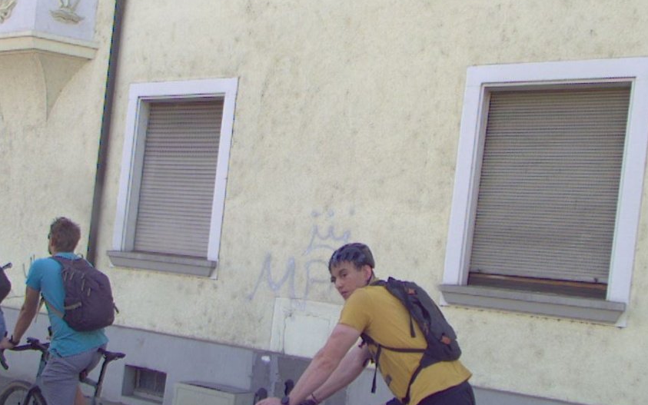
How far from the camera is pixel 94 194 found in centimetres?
899

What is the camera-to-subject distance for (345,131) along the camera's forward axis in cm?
761

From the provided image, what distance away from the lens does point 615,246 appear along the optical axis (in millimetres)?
6398

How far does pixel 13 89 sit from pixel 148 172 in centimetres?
240

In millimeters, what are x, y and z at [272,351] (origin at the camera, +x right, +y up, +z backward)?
(-525, -1455, -7610)

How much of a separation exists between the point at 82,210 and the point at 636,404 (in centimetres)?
635

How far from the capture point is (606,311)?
6187mm

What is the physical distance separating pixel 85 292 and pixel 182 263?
3303 mm

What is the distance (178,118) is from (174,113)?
0.09 meters

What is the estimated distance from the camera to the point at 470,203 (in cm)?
695

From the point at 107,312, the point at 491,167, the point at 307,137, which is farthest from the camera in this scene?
the point at 307,137

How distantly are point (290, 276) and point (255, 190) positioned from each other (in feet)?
3.25

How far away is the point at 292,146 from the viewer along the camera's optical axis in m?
7.85

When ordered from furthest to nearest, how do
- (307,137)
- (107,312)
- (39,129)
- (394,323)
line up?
(39,129) → (307,137) → (107,312) → (394,323)

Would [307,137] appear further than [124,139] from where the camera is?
No

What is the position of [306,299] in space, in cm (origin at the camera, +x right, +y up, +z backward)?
(-18, -93, -752)

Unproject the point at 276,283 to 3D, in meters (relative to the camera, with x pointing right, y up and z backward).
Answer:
(-0.49, -0.80, -7.71)

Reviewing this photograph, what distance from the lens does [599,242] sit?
657 centimetres

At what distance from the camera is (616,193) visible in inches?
260

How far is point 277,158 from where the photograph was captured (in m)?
7.91

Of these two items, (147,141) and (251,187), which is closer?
(251,187)

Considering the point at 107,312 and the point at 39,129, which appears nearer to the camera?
the point at 107,312

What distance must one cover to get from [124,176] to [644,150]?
5.47 metres
